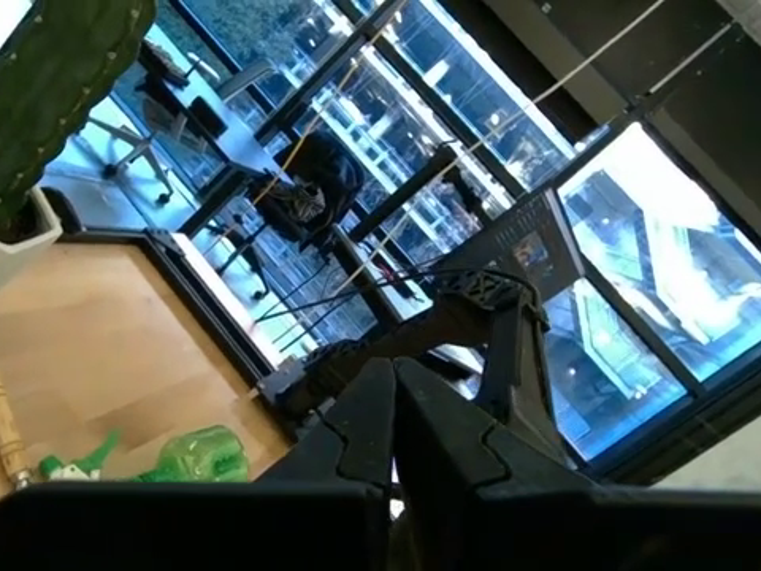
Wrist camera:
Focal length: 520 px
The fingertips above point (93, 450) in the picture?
yes
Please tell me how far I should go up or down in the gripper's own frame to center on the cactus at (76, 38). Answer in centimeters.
up 10 centimetres
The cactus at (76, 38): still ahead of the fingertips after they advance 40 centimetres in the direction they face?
no
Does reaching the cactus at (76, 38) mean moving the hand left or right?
left
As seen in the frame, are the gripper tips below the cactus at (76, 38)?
yes
